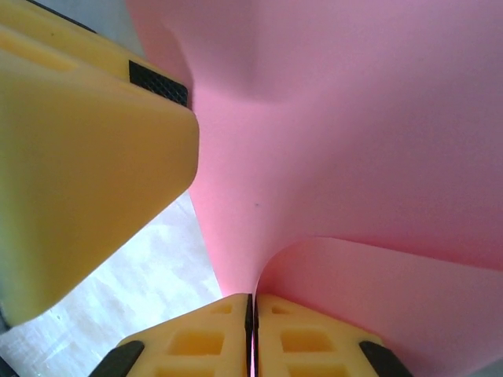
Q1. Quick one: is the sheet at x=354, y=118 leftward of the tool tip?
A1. no

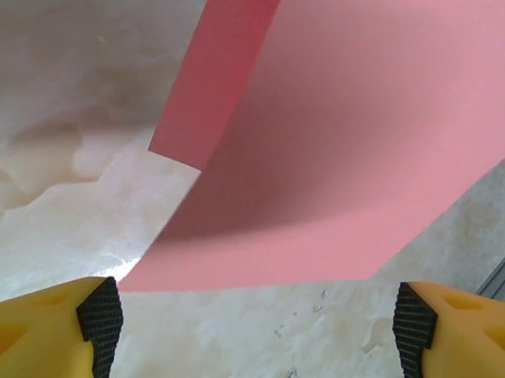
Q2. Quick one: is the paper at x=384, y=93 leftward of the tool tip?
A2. no

